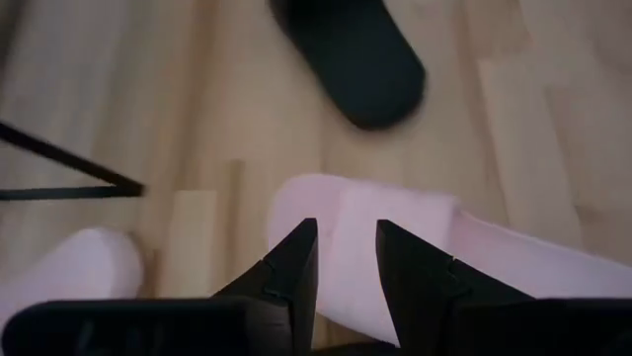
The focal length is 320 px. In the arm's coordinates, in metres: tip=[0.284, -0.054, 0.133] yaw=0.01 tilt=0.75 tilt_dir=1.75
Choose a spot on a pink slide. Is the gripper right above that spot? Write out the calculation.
Pink slide: at (357, 242)
Going straight down, the gripper lands at: (358, 270)
Offset right in the image ≈ 0.000 m
Offset up in the image ≈ 0.017 m
Image right, in the arm's axes = (cos(yaw), sin(yaw)) = (cos(0.01), sin(0.01)) = (1.000, 0.010)
Image up, in the arm's axes = (-sin(yaw), cos(yaw)) = (-0.010, 1.000)
Move = offset right × image right + offset up × image up = 0.000 × (1.000, 0.010) + 0.017 × (-0.010, 1.000) = (0.000, 0.017) m
New position = tip + move = (0.284, -0.054) + (0.000, 0.017) = (0.284, -0.037) m
Length of the move = √(0.000² + 0.017²) = 0.017 m
Lined up (within 0.02 m)? 0.017 < 0.02, so yes
